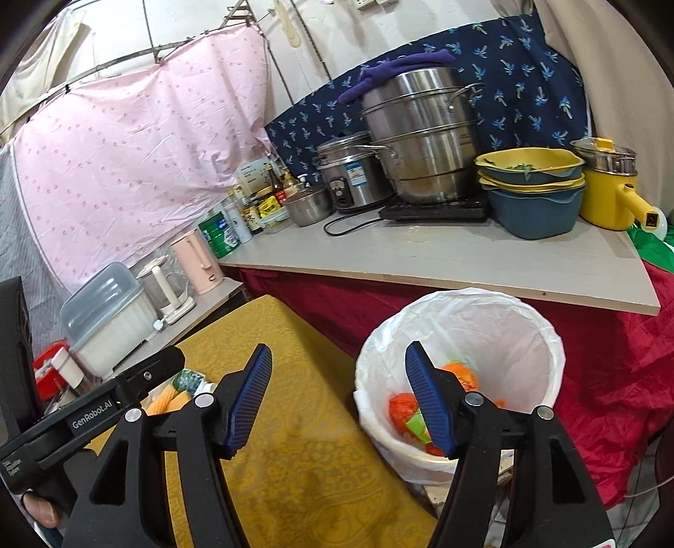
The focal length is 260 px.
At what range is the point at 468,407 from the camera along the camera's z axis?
0.069 meters

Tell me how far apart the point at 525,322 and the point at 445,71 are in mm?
520

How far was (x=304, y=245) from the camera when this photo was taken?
30.30 inches

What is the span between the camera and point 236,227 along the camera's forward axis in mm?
1095

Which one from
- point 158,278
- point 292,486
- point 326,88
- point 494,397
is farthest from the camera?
point 326,88

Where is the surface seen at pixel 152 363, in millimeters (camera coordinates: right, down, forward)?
(-114, 49, 125)

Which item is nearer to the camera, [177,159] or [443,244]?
[443,244]

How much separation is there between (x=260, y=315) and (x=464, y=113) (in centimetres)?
63.9

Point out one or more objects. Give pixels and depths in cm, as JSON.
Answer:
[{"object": "grey counter", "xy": [464, 261], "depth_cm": 41.1}, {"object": "white-lined trash bin", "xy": [527, 329], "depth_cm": 27.8}]

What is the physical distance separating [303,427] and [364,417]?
3.27 inches

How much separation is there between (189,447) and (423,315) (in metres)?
0.356

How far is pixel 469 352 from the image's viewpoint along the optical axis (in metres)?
0.389

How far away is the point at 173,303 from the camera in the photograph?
0.816 meters

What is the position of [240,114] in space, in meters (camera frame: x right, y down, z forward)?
(-0.498, -0.856, 1.058)

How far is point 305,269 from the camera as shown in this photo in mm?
625

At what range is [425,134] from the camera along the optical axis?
0.462m

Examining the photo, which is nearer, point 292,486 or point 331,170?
point 292,486

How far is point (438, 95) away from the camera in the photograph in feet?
1.325
